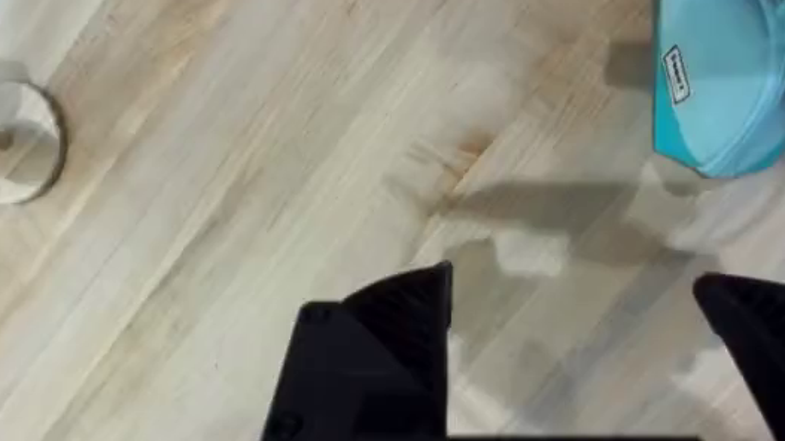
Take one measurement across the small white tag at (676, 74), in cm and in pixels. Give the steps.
True size ≈ 3.3 cm
Endpoints: (670, 49), (683, 101)
Apparent size = √((683 - 670)² + (101 - 49)²) = 54 px
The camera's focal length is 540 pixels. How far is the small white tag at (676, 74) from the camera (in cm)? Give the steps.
Distance = focal length × true size / apparent size = 540 × 3.3 / 54 = 33.0 cm
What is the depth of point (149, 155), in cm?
43.8
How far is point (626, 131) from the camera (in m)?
0.37
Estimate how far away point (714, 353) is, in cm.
36.6
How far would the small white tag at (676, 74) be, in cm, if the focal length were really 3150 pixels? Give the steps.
Distance = focal length × true size / apparent size = 3150 × 3.3 / 54 = 192.5 cm
